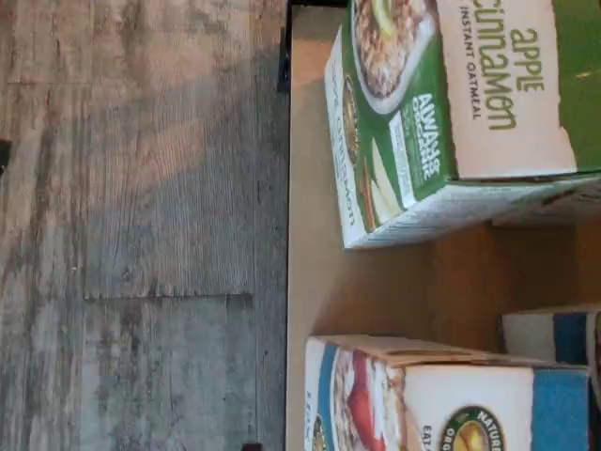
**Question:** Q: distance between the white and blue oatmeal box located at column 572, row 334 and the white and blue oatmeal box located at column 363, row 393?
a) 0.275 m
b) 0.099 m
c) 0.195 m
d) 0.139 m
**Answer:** d)

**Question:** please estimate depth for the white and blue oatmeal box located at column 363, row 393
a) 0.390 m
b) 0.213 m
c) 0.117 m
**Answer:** b)

